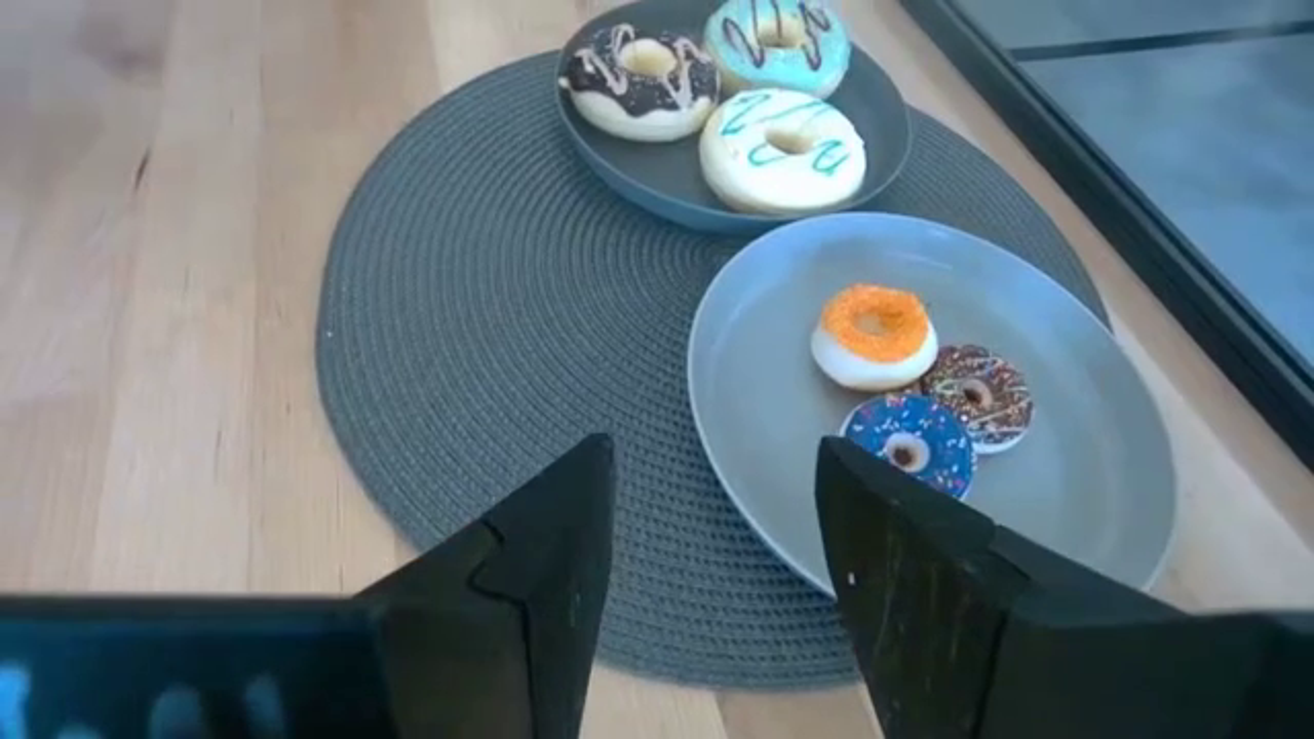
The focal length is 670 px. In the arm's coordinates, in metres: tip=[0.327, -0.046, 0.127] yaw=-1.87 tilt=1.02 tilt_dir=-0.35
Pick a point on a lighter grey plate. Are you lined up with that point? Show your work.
Lighter grey plate: at (1087, 411)
Spot straight below the gripper: (650, 673)
Gap right in the image ≈ 0.181 m
Gap up in the image ≈ 0.103 m
Image right, in the arm's axes = (cos(yaw), sin(yaw)) = (cos(-1.87), sin(-1.87)) = (-0.295, -0.956)
Image up, in the arm's axes = (-sin(yaw), cos(yaw)) = (0.956, -0.295)
Move = gap right × image right + gap up × image up = 0.181 × (-0.295, -0.956) + 0.103 × (0.956, -0.295) = (0.045, -0.203) m
Target = tip + move = (0.327, -0.046) + (0.045, -0.203) = (0.372, -0.249) m
Length of the move = √(0.045² + (-0.203)²) = 0.208 m
Lined up (within 0.02 m)? 0.208 ≥ 0.02, so no
